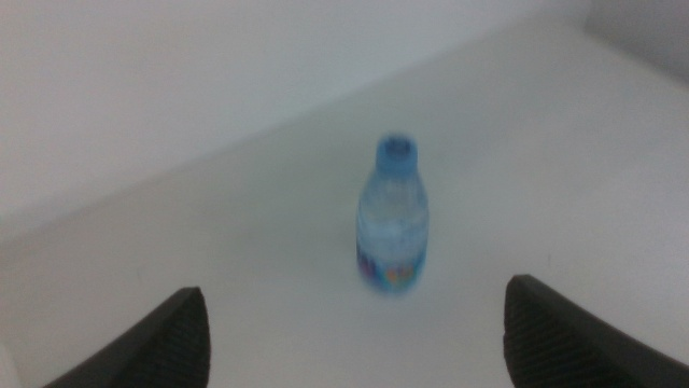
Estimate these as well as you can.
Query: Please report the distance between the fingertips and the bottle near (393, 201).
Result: Approximately 26.4 centimeters.
